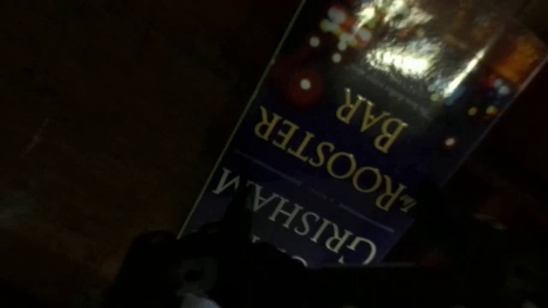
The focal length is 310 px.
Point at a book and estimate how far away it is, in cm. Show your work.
Position in the image: (396, 74)
Edge pixels: (261, 80), (447, 179)
Apparent size = √((447 − 261)² + (179 − 80)²) = 211 px
Actual size ≈ 10.1 cm
Depth = focal length × actual size ÷ apparent size = 310 × 10.1 ÷ 211 = 14.8 cm
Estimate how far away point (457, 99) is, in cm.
13.9
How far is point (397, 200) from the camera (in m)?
0.155
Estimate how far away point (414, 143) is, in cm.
14.6
